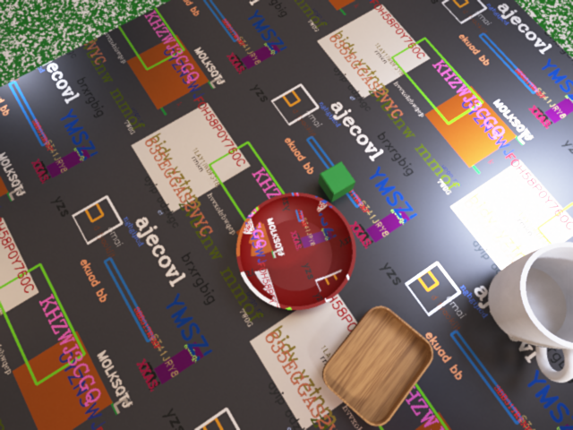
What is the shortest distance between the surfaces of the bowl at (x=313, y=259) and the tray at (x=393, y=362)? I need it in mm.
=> About 39mm.
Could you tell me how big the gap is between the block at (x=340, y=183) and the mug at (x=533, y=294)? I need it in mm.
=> About 183mm.
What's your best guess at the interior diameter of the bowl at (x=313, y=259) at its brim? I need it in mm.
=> About 121mm.
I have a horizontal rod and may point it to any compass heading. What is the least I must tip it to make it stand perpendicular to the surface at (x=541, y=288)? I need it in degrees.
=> About 90°.
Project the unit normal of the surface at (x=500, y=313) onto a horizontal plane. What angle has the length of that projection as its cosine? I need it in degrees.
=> About 6°.
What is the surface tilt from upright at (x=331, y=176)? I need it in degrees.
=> About 90°.
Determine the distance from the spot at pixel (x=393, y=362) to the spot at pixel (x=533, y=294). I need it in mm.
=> About 175mm.
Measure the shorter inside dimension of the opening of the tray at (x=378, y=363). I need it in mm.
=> About 77mm.
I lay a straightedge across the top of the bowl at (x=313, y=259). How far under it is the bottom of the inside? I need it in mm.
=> About 28mm.
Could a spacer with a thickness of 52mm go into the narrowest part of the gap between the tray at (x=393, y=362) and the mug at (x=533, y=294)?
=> Yes.
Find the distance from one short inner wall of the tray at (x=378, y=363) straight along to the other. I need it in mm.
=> About 100mm.
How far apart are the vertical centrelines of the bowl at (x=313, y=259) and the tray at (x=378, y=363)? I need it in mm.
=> About 145mm.
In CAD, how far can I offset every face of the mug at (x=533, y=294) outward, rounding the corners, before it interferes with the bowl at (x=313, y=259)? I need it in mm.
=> About 151mm.
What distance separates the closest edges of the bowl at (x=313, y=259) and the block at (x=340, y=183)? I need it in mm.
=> About 13mm.
